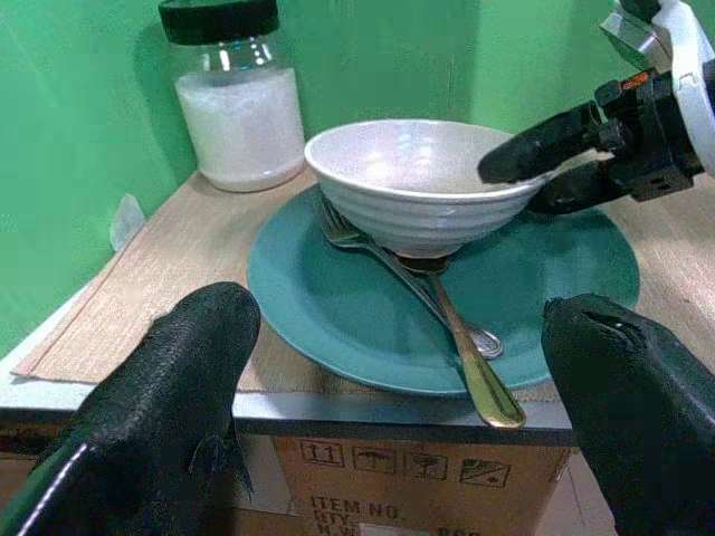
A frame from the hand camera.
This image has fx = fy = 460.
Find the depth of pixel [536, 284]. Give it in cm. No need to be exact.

About 27cm.

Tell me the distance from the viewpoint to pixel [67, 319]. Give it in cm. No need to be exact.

About 29cm.

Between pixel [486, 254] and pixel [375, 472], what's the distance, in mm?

About 364mm.

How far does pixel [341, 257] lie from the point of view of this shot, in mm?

About 300mm.

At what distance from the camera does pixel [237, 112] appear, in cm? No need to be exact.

About 37cm.

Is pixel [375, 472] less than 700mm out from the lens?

Yes.

